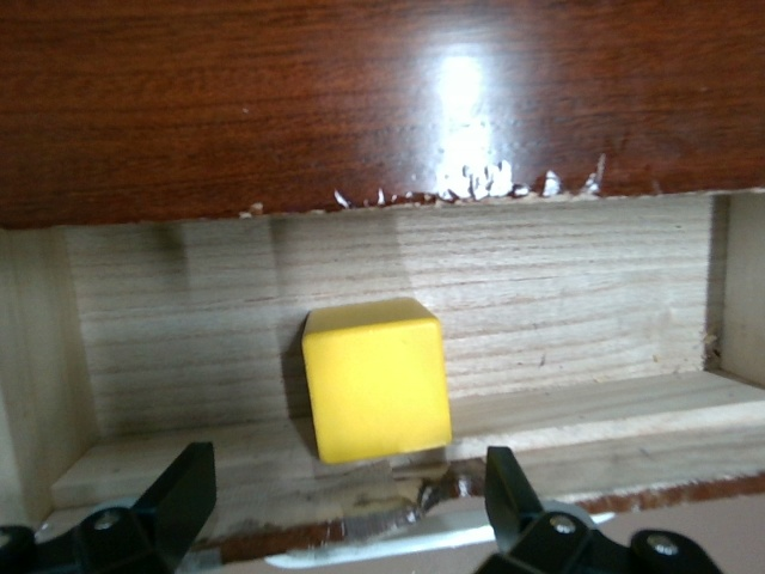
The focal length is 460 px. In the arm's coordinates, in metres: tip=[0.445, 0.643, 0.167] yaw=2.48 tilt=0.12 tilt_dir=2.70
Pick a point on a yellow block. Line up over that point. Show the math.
Yellow block: pixel (374, 379)
Going straight down, the gripper lands at: (354, 454)
Gap right in the image: about 0.008 m
Gap up in the image: about 0.028 m
Image right, in the arm's axes = (cos(yaw), sin(yaw)) = (cos(2.48), sin(2.48)) = (-0.789, 0.614)
Image up, in the arm's axes = (-sin(yaw), cos(yaw)) = (-0.614, -0.789)
Move = gap right * image right + gap up * image up = 0.008 * (-0.789, 0.614) + 0.028 * (-0.614, -0.789) = (-0.024, -0.017) m
New position = tip + move = (0.445, 0.643) + (-0.024, -0.017) = (0.421, 0.626) m
Distance to move = sqrt((-0.024)^2 + (-0.017)^2) = 0.029 m
Lined up already (within 0.02 m)? 0.029 >= 0.02, so no
